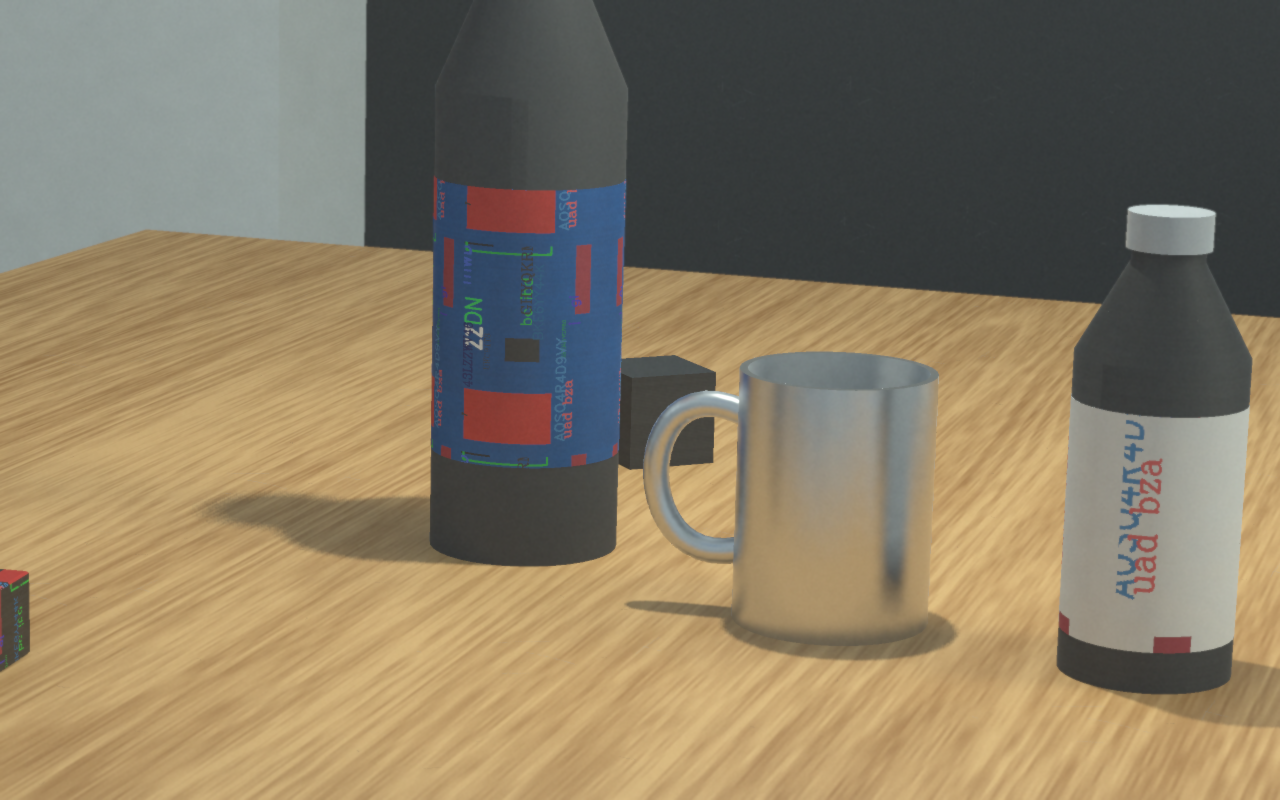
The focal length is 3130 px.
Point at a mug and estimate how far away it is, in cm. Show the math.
Position in the image: (818, 495)
Edges: (644, 489), (932, 503)
Span in pixels = sqrt((932 - 644)^2 + (503 - 489)^2) = 288 px
Physical span ≈ 11.0 cm
Distance = focal length * physical span / span in pixels = 3130 * 11.0 / 288 = 119.5 cm
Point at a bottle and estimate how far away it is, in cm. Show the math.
Position in the image: (1156, 470)
Edges: (1142, 693), (1172, 205)
Span in pixels = sqrt((1172 - 1142)^2 + (693 - 205)^2) = 489 px
Physical span ≈ 17.0 cm
Distance = focal length * physical span / span in pixels = 3130 * 17.0 / 489 = 108.8 cm
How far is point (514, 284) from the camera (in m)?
1.214
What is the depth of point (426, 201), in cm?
423.6
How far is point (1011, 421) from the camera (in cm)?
153.2
